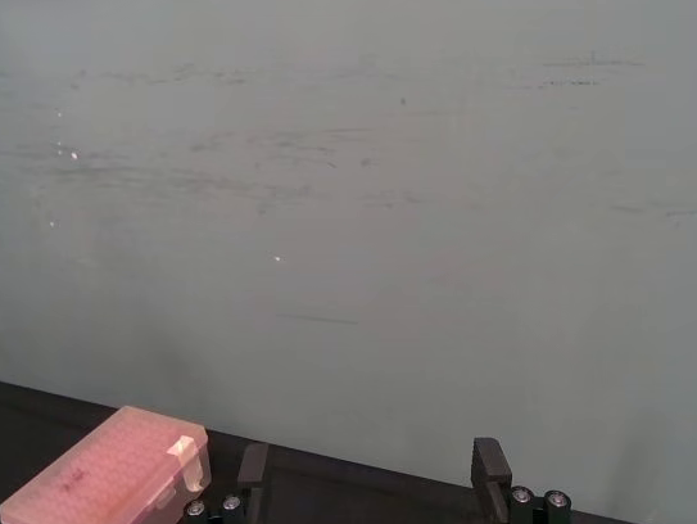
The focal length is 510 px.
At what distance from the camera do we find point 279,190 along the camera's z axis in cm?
66.4

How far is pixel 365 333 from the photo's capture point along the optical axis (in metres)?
0.70

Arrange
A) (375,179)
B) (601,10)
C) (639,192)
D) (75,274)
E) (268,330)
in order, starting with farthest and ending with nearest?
(75,274) → (268,330) → (375,179) → (639,192) → (601,10)

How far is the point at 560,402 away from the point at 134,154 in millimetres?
669

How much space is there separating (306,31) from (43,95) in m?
0.42

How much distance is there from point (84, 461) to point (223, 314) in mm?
421

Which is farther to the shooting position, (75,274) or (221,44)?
(75,274)

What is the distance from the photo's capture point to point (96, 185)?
759mm

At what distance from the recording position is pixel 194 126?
67.0 cm

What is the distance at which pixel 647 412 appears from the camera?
61.1 cm

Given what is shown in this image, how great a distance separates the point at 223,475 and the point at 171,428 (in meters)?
0.06

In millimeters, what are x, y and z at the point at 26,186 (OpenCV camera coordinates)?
(-519, -121, 805)

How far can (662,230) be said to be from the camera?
0.54 m

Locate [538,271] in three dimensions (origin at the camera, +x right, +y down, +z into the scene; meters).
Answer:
(0.222, 0.012, 0.592)

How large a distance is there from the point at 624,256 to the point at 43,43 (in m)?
0.80

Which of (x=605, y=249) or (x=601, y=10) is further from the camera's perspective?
(x=605, y=249)

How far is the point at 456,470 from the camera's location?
73.4cm

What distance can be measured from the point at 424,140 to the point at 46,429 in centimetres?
49.1

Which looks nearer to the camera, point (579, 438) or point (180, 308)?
point (579, 438)

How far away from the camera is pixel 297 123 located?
2.046 feet

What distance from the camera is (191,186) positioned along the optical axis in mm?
705

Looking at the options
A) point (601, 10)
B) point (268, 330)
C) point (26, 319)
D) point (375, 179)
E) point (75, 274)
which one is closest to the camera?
point (601, 10)

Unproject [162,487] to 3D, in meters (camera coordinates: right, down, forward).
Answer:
(-0.129, 0.157, 0.343)
